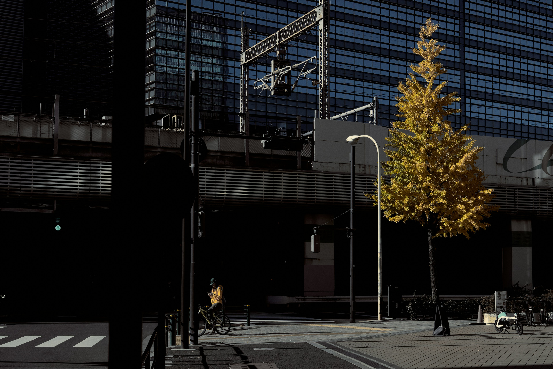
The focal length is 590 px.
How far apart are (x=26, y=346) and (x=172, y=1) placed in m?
47.9

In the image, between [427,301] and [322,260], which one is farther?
[322,260]

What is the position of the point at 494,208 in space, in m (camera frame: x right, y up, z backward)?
(10.00, -1.09, -26.88)

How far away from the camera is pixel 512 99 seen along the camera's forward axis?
72500 mm

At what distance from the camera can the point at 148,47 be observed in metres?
61.2

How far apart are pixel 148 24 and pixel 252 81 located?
38.9 feet

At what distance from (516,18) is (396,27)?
17.4 m

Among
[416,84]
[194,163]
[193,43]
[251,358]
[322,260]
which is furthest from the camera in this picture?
[193,43]

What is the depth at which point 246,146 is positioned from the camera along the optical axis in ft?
101

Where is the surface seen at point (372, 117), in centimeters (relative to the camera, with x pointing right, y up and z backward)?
(758, 527, -4631)

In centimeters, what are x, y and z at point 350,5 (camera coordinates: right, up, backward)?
(796, 1931, -6356)

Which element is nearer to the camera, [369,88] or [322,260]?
[322,260]

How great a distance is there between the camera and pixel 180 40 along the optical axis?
60531mm

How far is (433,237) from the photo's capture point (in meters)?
25.6

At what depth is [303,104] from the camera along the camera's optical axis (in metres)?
62.7

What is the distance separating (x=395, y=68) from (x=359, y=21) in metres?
6.98

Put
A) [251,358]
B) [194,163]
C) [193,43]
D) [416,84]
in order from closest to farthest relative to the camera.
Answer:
1. [251,358]
2. [194,163]
3. [416,84]
4. [193,43]

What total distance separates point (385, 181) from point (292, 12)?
34.5m

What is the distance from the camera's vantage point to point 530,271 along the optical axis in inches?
1396

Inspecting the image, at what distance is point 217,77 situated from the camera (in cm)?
6125

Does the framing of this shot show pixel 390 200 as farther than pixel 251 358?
Yes

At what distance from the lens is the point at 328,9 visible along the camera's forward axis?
32.3 metres

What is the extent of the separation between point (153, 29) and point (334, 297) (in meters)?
37.7
